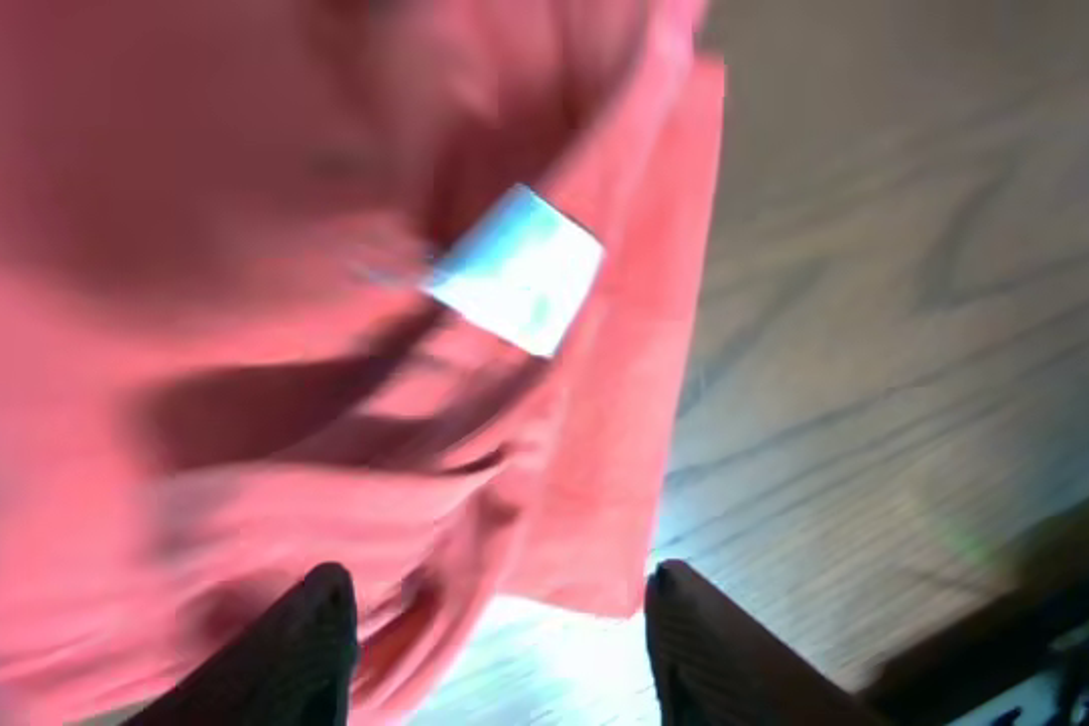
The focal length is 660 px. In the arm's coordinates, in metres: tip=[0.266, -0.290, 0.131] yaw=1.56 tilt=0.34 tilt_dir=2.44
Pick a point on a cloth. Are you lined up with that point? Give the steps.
Cloth: at (182, 178)
Spot straight below the gripper: (419, 396)
Error right in the picture ≈ -0.069 m
Error up in the picture ≈ 0.067 m
Picture right, in the arm's axes = (cos(yaw), sin(yaw)) = (cos(1.56), sin(1.56)) = (0.011, 1.000)
Picture up, in the arm's axes = (-sin(yaw), cos(yaw)) = (-1.000, 0.011)
Move = error right · picture right + error up · picture up = -0.069 · (0.011, 1.000) + 0.067 · (-1.000, 0.011) = (-0.068, -0.068) m
New position = tip + move = (0.266, -0.290) + (-0.068, -0.068) = (0.198, -0.358) m
Length of the move = √((-0.068)² + (-0.068)²) = 0.096 m
Lined up (within 0.02 m)? 0.096 ≥ 0.02, so no
